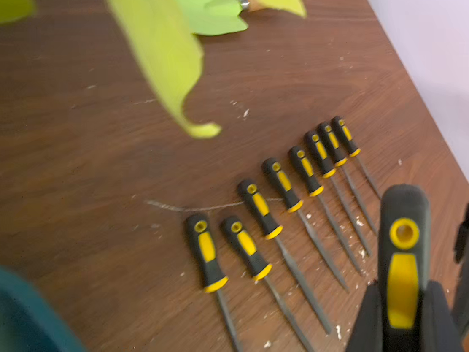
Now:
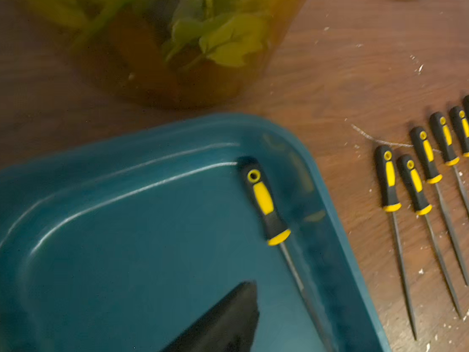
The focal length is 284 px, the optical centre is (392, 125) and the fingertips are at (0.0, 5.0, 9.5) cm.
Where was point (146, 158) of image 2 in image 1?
out of view
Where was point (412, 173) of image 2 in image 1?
[240, 236]
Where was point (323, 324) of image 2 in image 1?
out of view
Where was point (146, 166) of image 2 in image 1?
out of view
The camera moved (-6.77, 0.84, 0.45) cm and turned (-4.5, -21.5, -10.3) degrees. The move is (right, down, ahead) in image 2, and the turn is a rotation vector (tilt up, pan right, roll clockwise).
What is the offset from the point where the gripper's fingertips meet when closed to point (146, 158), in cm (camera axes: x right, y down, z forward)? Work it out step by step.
Match in image 1: out of view, so can't triangulate
Estimated depth ≈ 16.3 cm
Right of the camera ≈ -14.1 cm
Down from the camera ≈ 1.7 cm
From the fingertips = (right, down, depth) - fingertips = (-14.1, 1.7, 16.3) - (0.0, 5.0, 9.5) = (-14.1, -3.3, 6.8) cm
Would the fingertips close on that exact spot? no
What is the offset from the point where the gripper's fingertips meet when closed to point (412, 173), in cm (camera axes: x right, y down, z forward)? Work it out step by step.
Match in image 1: (240, 236)
Lens distortion: small
Corrected for the turn = (240, 236) rotated by (4.5, 21.5, 10.3) degrees = (348, 184)
Parallax in x = 348 - 412 = -64 px
Pixels from centre = 348 - 392 = -44 px
Depth = (focal length * move right - pixels from centre * move ahead) / parallax = (284 * (-6.77) - (-44) * 0.45) / (-64) = (-1922.68 - (-19.8)) / (-64) = -1902.88 / (-64) = 29.7 cm
Right of the camera ≈ 2.1 cm
Down from the camera ≈ 4.6 cm
From the fingertips = (right, down, depth) - fingertips = (2.1, 4.6, 29.7) - (0.0, 5.0, 9.5) = (2.1, -0.4, 20.2) cm
Would the fingertips close on that exact spot? no
